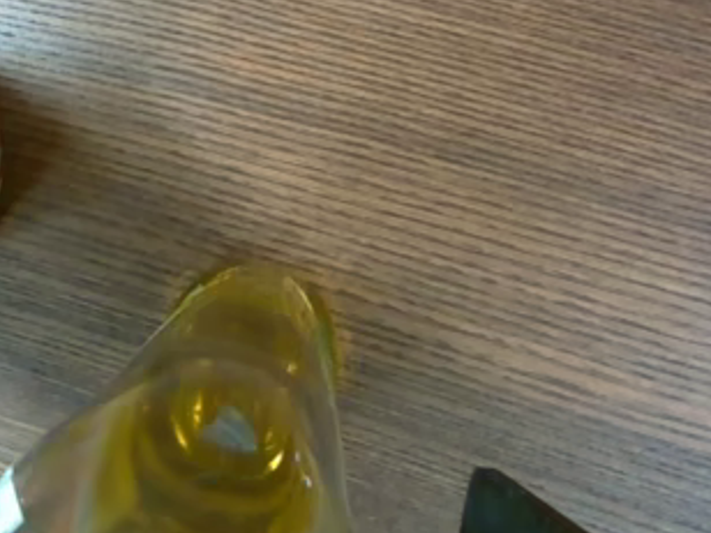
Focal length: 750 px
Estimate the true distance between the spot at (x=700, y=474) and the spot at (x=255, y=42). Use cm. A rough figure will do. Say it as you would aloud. fifteen centimetres
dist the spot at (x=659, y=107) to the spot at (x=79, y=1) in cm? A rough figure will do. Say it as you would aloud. fifteen centimetres
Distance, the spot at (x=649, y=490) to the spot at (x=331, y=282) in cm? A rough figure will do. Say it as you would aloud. nine centimetres
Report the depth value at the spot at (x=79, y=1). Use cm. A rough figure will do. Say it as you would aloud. eighteen centimetres
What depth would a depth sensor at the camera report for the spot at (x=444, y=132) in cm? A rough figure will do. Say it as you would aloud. nineteen centimetres
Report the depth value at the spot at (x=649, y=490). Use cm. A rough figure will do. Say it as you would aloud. twenty-one centimetres
